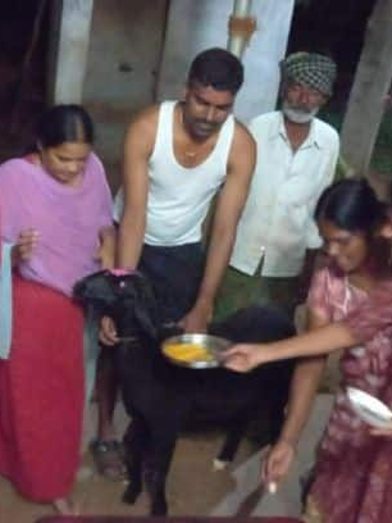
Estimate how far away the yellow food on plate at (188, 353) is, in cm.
283.6
